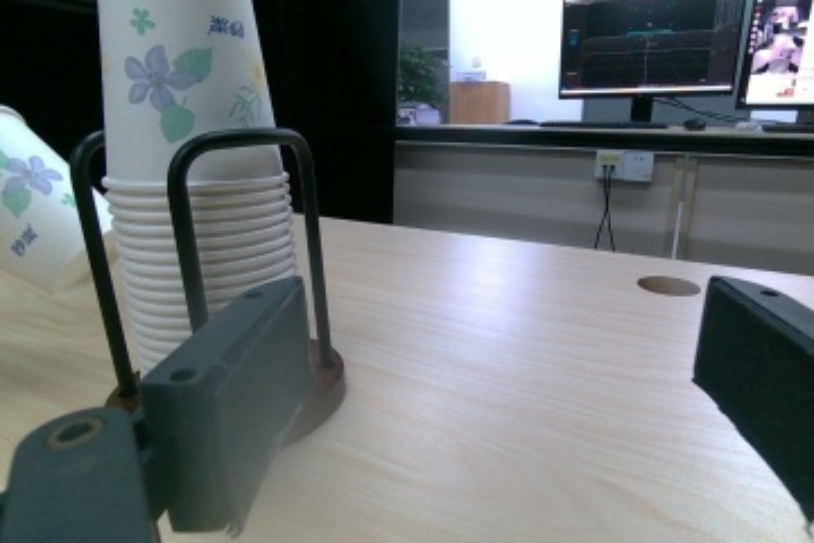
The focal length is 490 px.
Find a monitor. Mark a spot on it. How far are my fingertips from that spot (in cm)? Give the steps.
Where the fingertips would meet: at (499, 299), depth ~ 11.2 cm
Monitor: at (650, 50), depth ~ 164.0 cm
Forward = object depth - fingertip depth = 164.0 - 11.2 = 152.8 cm
Right of the fingertips ~ 62.7 cm
Down from the fingertips ~ -74.3 cm
Straight-line distance = sqrt(forward**2 + right**2 + down**2) = sqrt(152.8**2 + 62.7**2 + (-74.3)**2) = 181.1 cm
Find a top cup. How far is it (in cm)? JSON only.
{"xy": [184, 62], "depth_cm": 17.7}
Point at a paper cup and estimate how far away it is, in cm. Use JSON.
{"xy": [32, 243], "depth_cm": 24.1}
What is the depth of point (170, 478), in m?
0.064
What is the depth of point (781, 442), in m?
0.077
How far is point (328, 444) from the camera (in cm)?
21.0
